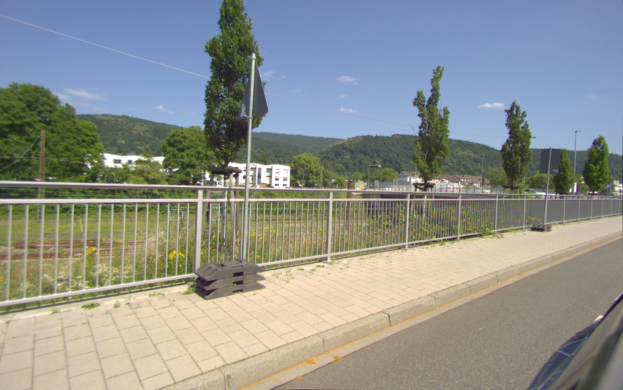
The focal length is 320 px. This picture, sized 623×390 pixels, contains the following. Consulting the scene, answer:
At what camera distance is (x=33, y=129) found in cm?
6489

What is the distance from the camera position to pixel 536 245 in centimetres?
840

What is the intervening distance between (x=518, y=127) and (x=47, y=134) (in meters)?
79.9

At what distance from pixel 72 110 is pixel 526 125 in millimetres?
80374

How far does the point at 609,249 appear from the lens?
29.2 feet

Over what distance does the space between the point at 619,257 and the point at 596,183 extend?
67.3 ft

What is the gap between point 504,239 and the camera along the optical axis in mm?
9191

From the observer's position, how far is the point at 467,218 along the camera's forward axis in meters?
9.22

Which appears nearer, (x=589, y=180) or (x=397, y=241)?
(x=397, y=241)

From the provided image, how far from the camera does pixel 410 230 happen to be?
334 inches

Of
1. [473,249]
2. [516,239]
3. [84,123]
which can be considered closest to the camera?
[473,249]

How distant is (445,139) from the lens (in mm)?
10582

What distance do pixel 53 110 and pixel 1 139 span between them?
11.7 metres

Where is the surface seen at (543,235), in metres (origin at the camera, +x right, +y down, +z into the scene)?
(7.54, 1.35, 10.26)

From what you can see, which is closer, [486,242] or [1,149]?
[486,242]

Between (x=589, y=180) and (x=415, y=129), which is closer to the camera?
(x=415, y=129)

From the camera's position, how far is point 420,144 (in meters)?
10.6

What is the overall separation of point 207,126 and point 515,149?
14429 mm

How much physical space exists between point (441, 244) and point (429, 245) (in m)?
0.29

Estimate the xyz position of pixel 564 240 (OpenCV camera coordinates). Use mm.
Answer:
(7449, 1379, 9340)

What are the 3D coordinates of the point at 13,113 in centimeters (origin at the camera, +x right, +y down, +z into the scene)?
(-5514, -1407, 6041)

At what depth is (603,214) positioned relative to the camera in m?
19.0

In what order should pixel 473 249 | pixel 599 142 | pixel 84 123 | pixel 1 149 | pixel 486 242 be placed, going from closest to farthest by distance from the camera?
1. pixel 473 249
2. pixel 486 242
3. pixel 599 142
4. pixel 1 149
5. pixel 84 123
